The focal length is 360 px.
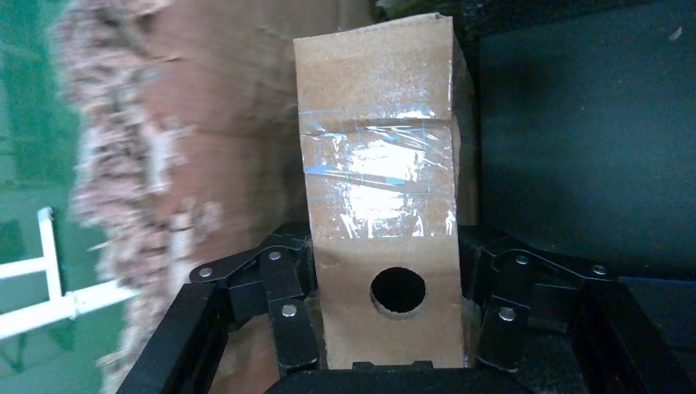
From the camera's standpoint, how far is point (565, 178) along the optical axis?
26.9 centimetres

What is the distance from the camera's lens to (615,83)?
246mm

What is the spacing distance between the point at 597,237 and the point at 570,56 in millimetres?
135

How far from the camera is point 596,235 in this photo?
267 millimetres

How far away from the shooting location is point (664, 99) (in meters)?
0.236

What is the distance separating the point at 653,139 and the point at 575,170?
49 mm

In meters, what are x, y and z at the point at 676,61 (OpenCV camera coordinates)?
(0.212, -0.091, 0.230)

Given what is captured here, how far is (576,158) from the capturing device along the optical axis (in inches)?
10.39

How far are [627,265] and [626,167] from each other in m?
0.072

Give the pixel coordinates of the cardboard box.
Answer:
[382, 164]

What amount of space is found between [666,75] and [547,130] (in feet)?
0.245

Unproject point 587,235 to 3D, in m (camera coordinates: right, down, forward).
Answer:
(0.181, 0.026, 0.269)

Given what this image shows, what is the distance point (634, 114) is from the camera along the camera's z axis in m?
0.244

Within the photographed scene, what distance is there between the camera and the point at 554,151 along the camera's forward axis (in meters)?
0.270

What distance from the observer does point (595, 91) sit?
252mm
